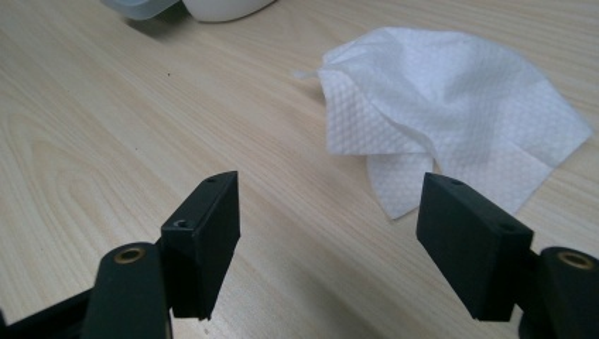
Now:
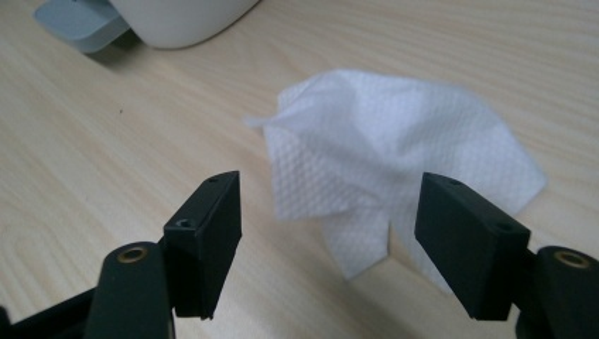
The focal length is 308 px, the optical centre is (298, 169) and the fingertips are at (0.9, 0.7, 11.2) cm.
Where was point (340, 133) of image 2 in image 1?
[391, 77]
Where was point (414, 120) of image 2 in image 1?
[461, 70]
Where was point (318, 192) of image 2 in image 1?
[368, 132]
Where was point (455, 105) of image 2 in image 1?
[500, 59]
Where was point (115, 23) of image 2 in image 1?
out of view
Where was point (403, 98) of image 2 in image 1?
[450, 50]
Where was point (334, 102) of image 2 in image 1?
[384, 52]
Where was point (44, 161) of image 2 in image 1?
[96, 116]
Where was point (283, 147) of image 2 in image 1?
[338, 86]
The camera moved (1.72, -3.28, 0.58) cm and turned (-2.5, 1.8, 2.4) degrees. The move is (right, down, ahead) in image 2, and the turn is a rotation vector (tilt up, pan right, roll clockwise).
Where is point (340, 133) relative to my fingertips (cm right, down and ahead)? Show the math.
Same point in image 1: (391, 77)
Lens distortion: small
Without the rotation = (391, 77) rotated by (2.5, -1.8, -2.4) degrees = (378, 59)
Parallax in y = 59 - 133 = -74 px
Pixels from centre = 59 - 169 = -110 px
Depth = (focal length · move down - pixels from centre · move ahead) / parallax = (308 · (-3.28) - (-110) · 0.58) / (-74) = (-1010.24 - (-63.8)) / (-74) = -946.44 / (-74) = 12.8 cm
Right of the camera = (x - centre x) · depth / focal length = (340 - 298) · 12.8 / 308 = 1.7 cm
Down from the camera = (y - centre y) · depth / focal length = (133 - 169) · 12.8 / 308 = -1.5 cm
From the fingertips = (right, down, depth) - fingertips = (1.7, -1.5, 12.8) - (0.9, 0.7, 11.2) = (0.8, -2.2, 1.6) cm
Would closing now pinch that exact spot? no
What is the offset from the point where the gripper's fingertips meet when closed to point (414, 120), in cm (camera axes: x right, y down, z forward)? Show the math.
Same point in image 1: (461, 70)
Lens distortion: small
Without the rotation = (461, 70) rotated by (2.5, -1.8, -2.4) degrees = (447, 50)
Parallax in y = 50 - 120 = -70 px
Pixels from centre = 50 - 169 = -119 px
Depth = (focal length · move down - pixels from centre · move ahead) / parallax = (308 · (-3.28) - (-119) · 0.58) / (-70) = (-1010.24 - (-69.02)) / (-70) = -941.22 / (-70) = 13.4 cm
Right of the camera = (x - centre x) · depth / focal length = (414 - 298) · 13.4 / 308 = 5.0 cm
Down from the camera = (y - centre y) · depth / focal length = (120 - 169) · 13.4 / 308 = -2.1 cm
From the fingertips = (right, down, depth) - fingertips = (5.0, -2.1, 13.4) - (0.9, 0.7, 11.2) = (4.1, -2.8, 2.2) cm
Would closing now pinch that exact spot? no
